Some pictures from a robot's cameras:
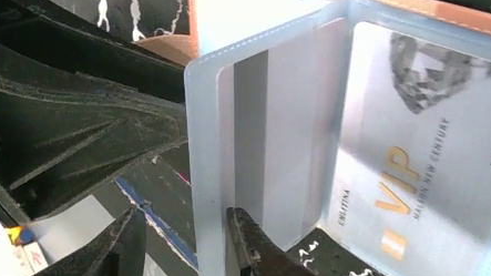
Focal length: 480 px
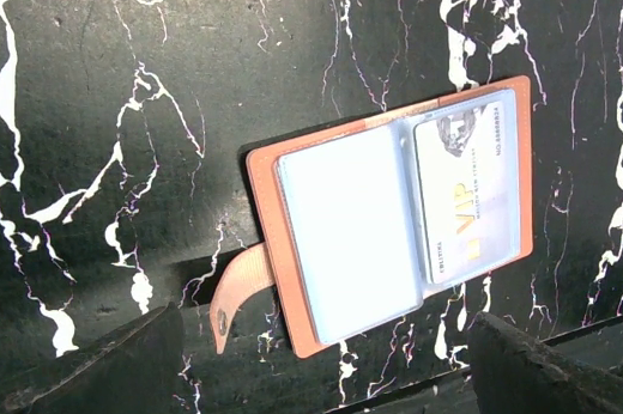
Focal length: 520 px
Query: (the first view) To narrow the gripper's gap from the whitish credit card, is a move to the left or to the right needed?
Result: right
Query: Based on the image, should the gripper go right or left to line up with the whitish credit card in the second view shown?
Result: right
